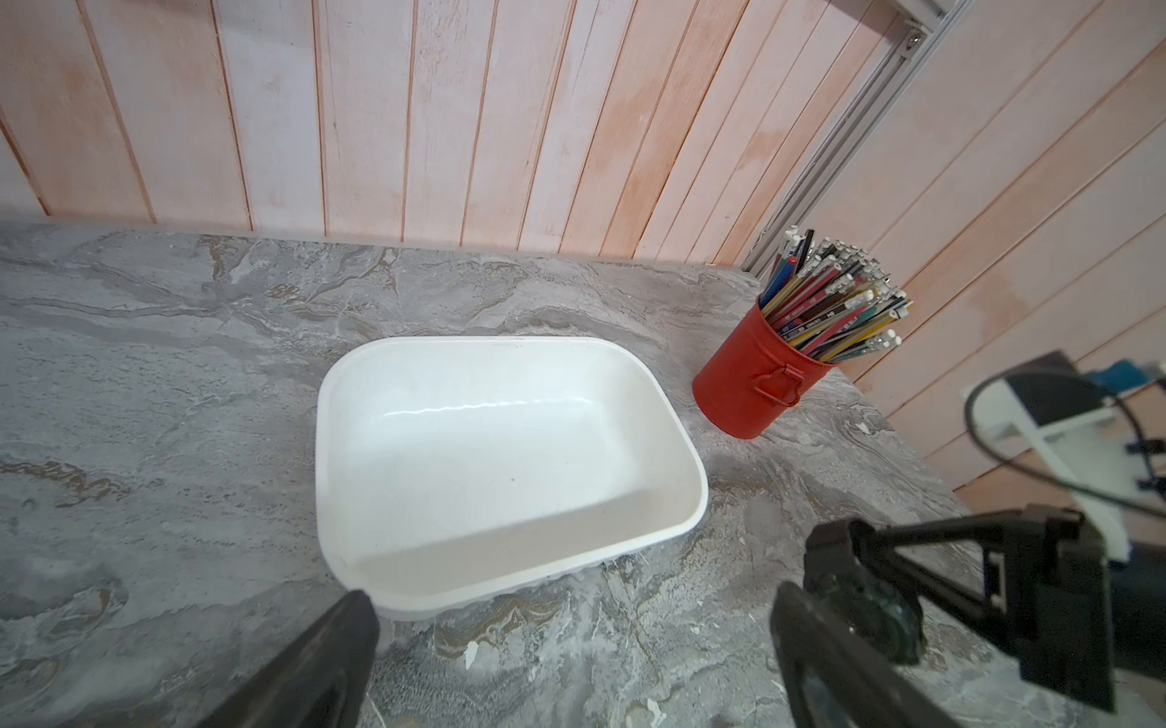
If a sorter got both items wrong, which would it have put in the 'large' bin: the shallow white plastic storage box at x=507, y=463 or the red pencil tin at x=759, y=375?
The red pencil tin.

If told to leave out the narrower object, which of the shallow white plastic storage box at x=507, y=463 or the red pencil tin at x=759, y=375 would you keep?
The shallow white plastic storage box.

